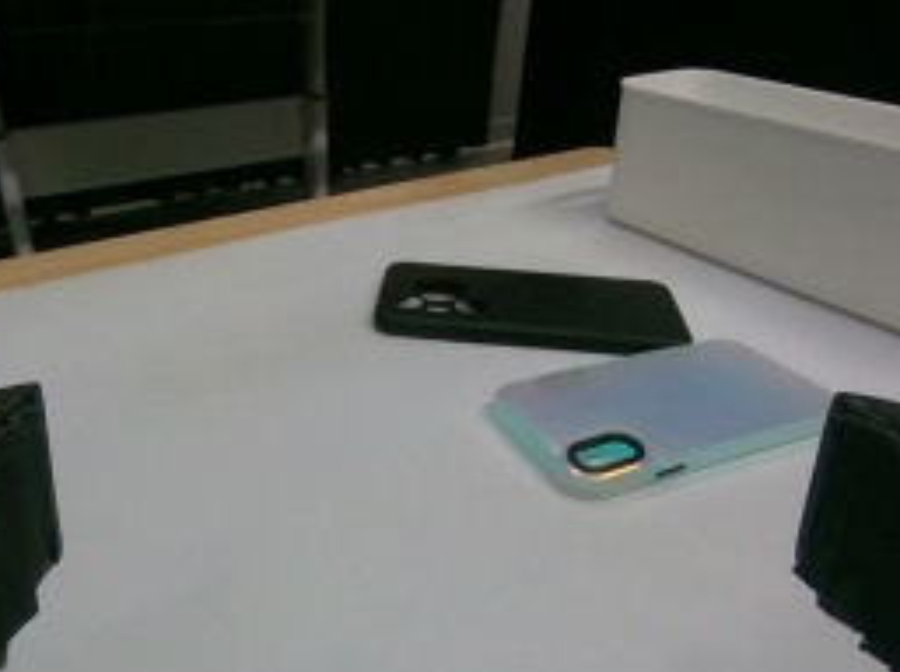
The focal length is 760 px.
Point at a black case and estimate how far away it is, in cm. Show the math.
Location: (442, 302)
Edges: (380, 297), (681, 321)
Span in the image = sqrt((681 - 380)**2 + (321 - 297)**2) = 302 px
Real span ~ 16.0 cm
Depth = focal length * real span / span in the image = 760 * 16.0 / 302 = 40.3 cm
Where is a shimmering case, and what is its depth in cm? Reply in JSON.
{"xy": [628, 421], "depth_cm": 32.7}
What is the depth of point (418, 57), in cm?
248.2
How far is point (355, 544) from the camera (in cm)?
27.2
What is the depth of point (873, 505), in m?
0.079
